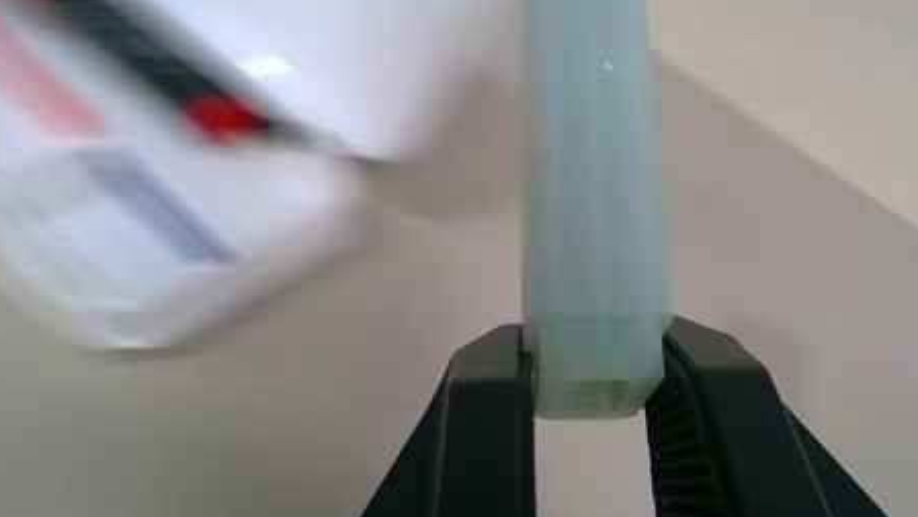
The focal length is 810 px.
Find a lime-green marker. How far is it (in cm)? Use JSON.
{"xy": [597, 294], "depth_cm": 8.8}
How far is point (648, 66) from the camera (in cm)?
10.0
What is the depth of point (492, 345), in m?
0.09
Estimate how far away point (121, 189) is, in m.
0.23
